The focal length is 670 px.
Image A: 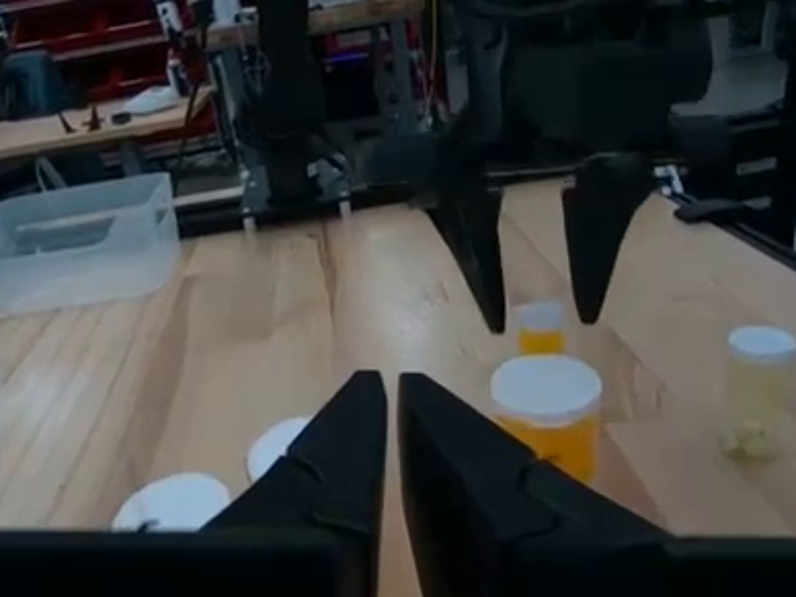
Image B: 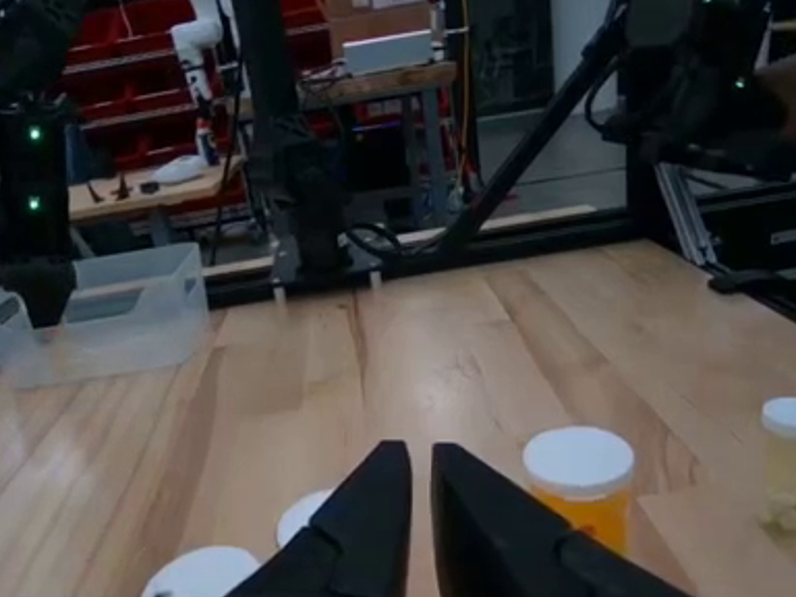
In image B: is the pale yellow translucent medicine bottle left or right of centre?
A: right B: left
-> A
